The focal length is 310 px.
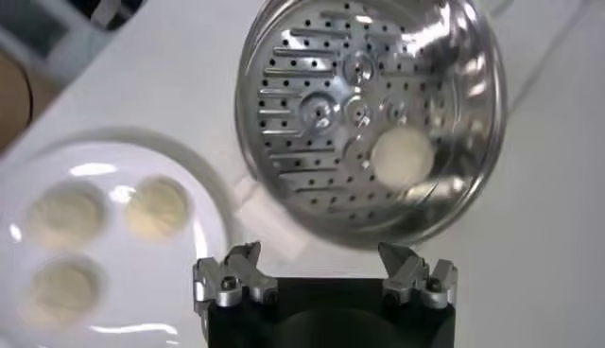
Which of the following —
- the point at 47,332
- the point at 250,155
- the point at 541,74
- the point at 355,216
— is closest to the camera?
the point at 250,155

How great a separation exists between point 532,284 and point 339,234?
1.936 feet

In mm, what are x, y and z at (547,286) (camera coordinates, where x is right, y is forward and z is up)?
(520, 660, -238)

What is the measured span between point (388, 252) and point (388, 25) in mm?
293

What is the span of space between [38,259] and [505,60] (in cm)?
86.2

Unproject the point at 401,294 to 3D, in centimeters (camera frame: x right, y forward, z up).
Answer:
(4.5, 14.4, -5.6)

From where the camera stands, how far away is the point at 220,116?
484mm

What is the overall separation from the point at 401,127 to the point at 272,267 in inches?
11.94

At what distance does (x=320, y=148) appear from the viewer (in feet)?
1.217

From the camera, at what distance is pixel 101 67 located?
0.442 metres

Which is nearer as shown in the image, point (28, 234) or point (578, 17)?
point (28, 234)

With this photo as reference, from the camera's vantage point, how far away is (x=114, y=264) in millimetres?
453

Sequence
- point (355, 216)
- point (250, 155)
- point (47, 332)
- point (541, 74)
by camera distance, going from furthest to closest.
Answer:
point (541, 74)
point (47, 332)
point (355, 216)
point (250, 155)

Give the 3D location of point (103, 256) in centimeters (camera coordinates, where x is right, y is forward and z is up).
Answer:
(-29.6, 44.9, -11.9)

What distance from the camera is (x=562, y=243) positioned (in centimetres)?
66.5

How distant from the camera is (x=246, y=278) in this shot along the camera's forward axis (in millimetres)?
156

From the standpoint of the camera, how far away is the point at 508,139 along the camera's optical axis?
616 mm

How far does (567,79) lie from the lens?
0.652 metres

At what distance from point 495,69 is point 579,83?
51.0 centimetres

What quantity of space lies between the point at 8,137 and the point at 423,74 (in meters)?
1.358

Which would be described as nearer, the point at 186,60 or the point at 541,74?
the point at 186,60

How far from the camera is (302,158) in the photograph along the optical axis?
0.367 meters

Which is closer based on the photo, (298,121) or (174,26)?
(298,121)
